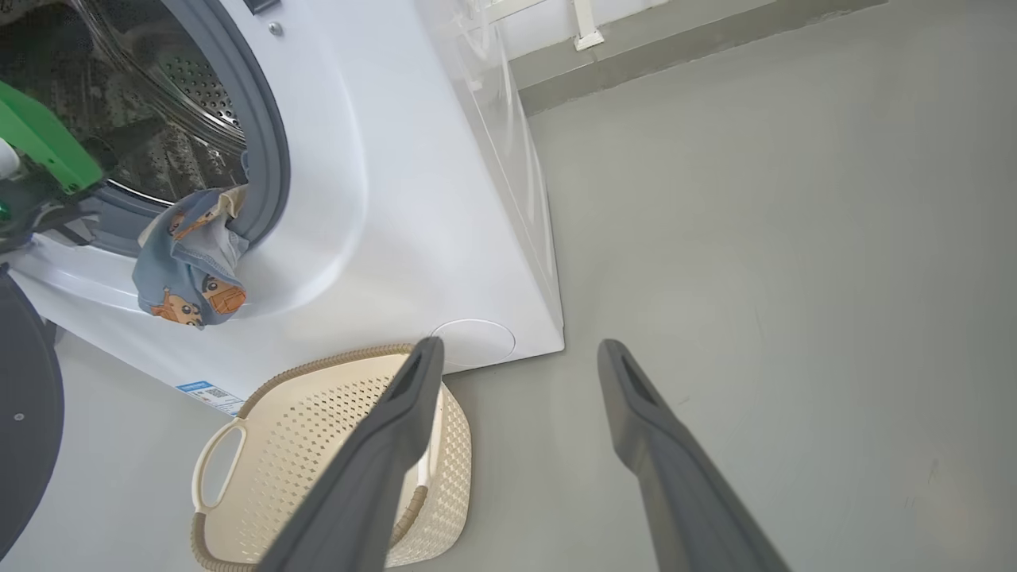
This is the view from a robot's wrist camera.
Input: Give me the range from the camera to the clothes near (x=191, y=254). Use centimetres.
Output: That's 35.3 centimetres.
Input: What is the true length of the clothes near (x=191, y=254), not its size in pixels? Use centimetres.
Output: It's 12.3 centimetres long.
